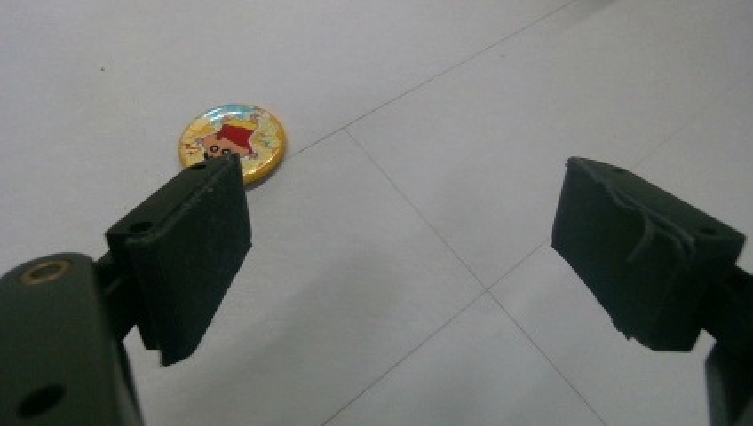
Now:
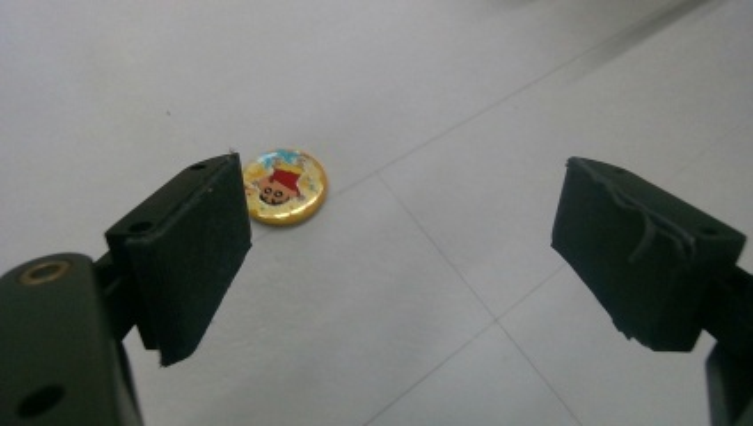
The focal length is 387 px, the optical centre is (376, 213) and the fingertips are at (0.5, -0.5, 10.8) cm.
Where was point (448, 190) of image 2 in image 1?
[428, 145]
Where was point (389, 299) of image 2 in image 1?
[359, 268]
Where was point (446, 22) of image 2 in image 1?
out of view
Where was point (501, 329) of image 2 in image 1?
[493, 300]
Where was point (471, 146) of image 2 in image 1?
[454, 97]
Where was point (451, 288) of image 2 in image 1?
[433, 255]
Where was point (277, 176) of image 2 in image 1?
[226, 132]
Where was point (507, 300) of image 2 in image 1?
[498, 267]
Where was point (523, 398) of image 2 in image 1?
[521, 380]
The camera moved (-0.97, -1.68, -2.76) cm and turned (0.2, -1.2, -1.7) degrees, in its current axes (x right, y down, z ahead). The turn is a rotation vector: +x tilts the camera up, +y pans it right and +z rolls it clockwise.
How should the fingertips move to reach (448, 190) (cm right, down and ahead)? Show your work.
Same point in image 1: (428, 145)
Lens distortion: small
With the camera's turn undone = (428, 145) rotated by (-0.2, 1.2, 1.7) degrees = (438, 148)
Parallax in y = 148 - 190 = -42 px
Pixels from centre = 148 - 213 = -65 px
Depth = (focal length * move down - pixels from centre * move ahead) / parallax = (387 * (-1.68) - (-65) * (-2.76)) / (-42) = (-650.16 - 179.4) / (-42) = -829.56 / (-42) = 19.8 cm
Right of the camera = (x - centre x) * depth / focal length = (448 - 376) * 19.8 / 387 = 3.7 cm
Down from the camera = (y - centre y) * depth / focal length = (190 - 213) * 19.8 / 387 = -1.2 cm
From the fingertips = (right, down, depth) - fingertips = (3.7, -1.2, 19.8) - (0.5, -0.5, 10.8) = (3.2, -0.7, 9.0) cm
Is that point where the fingertips would close? no
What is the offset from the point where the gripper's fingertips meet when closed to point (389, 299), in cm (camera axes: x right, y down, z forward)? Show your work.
Same point in image 1: (359, 268)
Lens distortion: small
With the camera's turn undone = (359, 268) rotated by (-0.2, 1.2, 1.7) degrees = (365, 269)
Parallax in y = 269 - 299 = -30 px
Pixels from centre = 269 - 213 = 56 px
Depth = (focal length * move down - pixels from centre * move ahead) / parallax = (387 * (-1.68) - 56 * (-2.76)) / (-30) = (-650.16 - (-154.56)) / (-30) = -495.6 / (-30) = 16.5 cm
Right of the camera = (x - centre x) * depth / focal length = (389 - 376) * 16.5 / 387 = 0.6 cm
Down from the camera = (y - centre y) * depth / focal length = (299 - 213) * 16.5 / 387 = 3.7 cm
From the fingertips = (right, down, depth) - fingertips = (0.6, 3.7, 16.5) - (0.5, -0.5, 10.8) = (0.1, 4.2, 5.7) cm
Is that point where the fingertips would close? no
